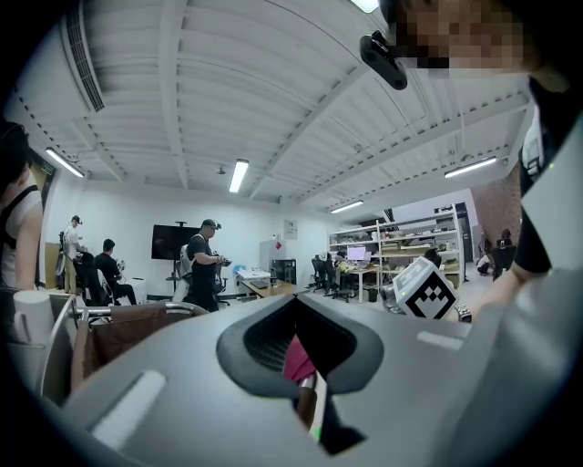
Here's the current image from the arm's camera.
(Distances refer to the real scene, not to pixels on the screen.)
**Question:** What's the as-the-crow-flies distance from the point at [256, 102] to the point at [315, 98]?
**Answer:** 0.79 m

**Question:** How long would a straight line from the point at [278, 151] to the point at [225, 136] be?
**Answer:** 0.97 m

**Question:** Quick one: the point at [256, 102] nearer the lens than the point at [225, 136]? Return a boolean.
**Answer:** true

